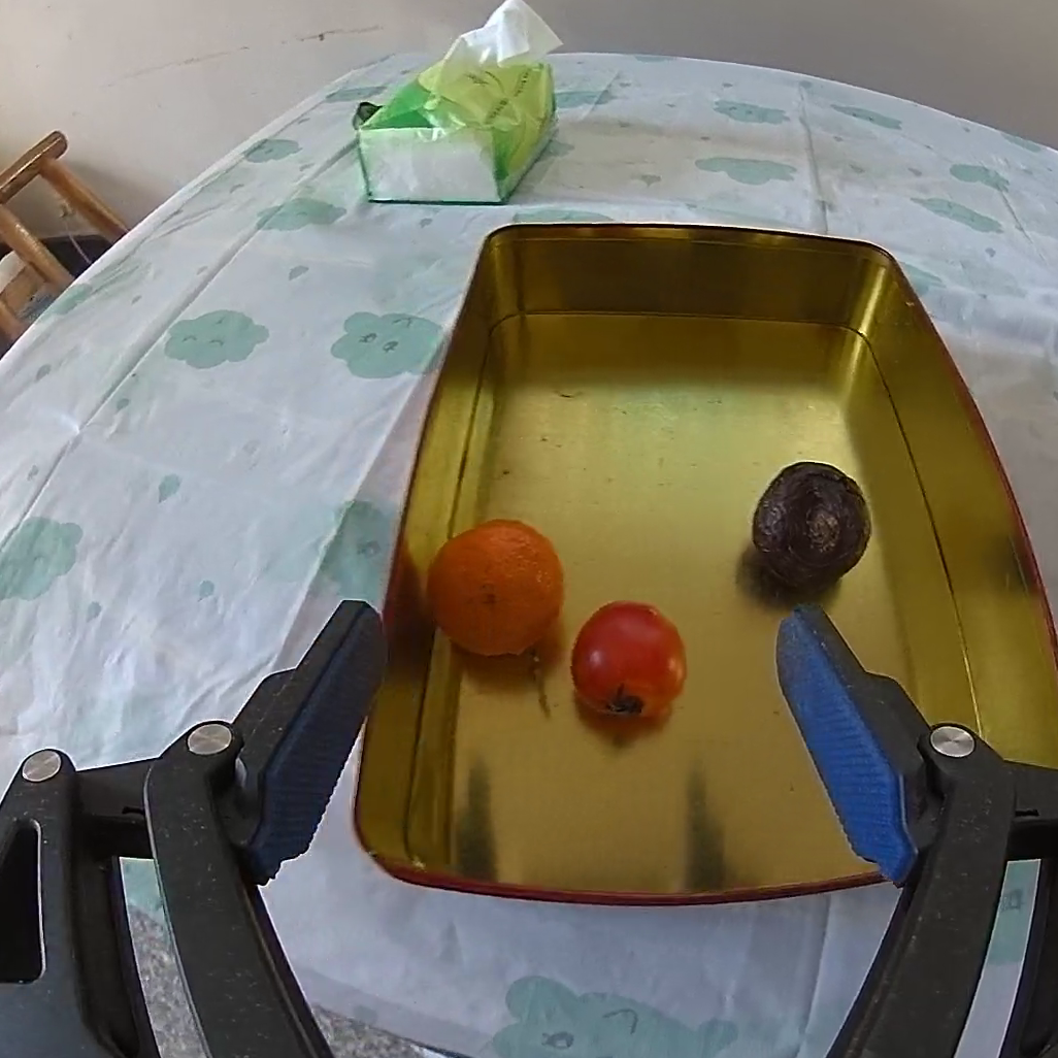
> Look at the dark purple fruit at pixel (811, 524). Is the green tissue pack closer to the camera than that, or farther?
farther
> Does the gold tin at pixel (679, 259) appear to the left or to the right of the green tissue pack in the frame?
right
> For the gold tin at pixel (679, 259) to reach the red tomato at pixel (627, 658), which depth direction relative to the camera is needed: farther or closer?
closer
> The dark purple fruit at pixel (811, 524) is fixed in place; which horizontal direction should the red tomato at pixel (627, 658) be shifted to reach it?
right
